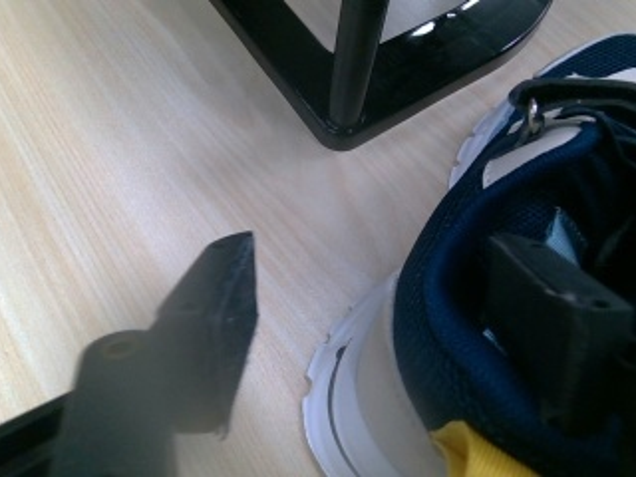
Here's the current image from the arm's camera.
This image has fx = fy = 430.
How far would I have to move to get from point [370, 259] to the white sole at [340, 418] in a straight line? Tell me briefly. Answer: Roughly 0.065m.
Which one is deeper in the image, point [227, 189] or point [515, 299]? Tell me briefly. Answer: point [227, 189]
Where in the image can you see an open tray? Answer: I don't see any open tray in this image.
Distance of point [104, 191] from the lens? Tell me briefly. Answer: I'd say 0.192m.
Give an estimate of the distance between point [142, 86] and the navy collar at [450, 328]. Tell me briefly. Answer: Estimated: 0.190m.
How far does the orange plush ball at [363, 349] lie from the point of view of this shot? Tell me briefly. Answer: I don't see the orange plush ball anywhere in the frame.
